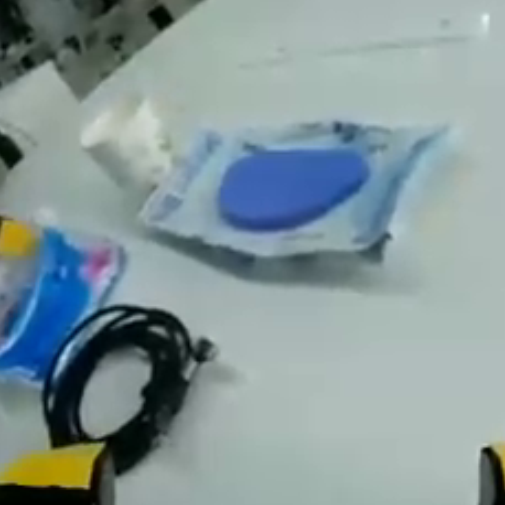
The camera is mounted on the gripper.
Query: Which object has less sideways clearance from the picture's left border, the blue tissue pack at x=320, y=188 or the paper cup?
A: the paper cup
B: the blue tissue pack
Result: A
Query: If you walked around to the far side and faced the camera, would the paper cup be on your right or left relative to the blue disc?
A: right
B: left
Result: A
